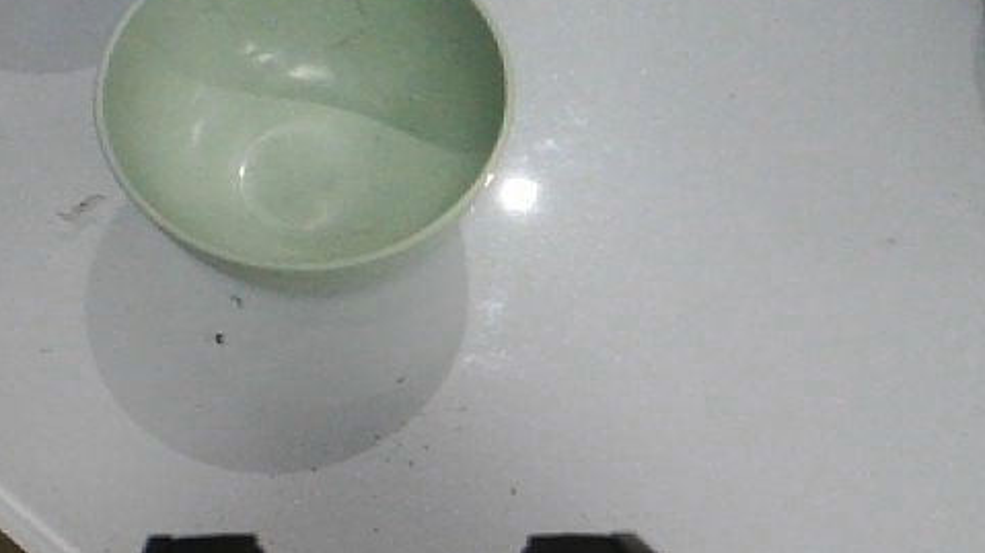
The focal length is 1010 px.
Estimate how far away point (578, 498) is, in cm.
33.2
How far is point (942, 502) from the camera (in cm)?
33.2
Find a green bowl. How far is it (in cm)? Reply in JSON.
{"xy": [305, 87], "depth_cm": 39.1}
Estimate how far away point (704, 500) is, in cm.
33.2
